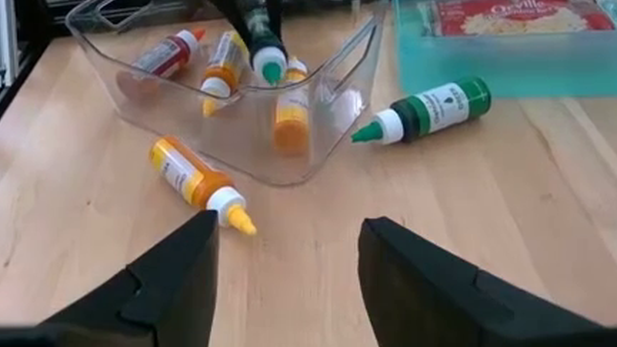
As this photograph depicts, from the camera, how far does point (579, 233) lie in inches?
13.30

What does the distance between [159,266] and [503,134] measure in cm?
38.4

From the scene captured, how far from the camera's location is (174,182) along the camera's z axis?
0.351m

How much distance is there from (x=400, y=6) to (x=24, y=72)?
0.461 meters

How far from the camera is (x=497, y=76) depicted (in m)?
0.419

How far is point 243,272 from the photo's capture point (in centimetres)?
32.5

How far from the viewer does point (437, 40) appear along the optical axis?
394mm

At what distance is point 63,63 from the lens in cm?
53.1

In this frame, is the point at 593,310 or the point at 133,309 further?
the point at 593,310

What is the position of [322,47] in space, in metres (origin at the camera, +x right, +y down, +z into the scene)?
(0.014, -0.140, 0.517)

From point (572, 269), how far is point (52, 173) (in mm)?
414

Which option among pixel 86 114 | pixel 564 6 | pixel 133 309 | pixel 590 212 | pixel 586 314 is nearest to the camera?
pixel 133 309

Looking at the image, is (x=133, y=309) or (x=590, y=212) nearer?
(x=133, y=309)

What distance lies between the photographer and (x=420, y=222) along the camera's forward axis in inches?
13.73

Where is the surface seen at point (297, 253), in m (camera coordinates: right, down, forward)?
(-0.009, 0.056, 0.334)

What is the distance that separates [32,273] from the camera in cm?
32.9

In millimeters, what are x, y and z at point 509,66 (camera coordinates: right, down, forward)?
(167, -91, 410)

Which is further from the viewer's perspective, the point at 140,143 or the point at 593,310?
the point at 140,143

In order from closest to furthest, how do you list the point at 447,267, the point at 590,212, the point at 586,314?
the point at 447,267, the point at 586,314, the point at 590,212

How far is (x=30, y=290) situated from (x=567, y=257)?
370 mm

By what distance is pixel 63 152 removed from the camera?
420mm

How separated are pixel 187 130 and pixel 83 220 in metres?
0.113

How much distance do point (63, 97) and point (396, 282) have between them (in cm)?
49.8
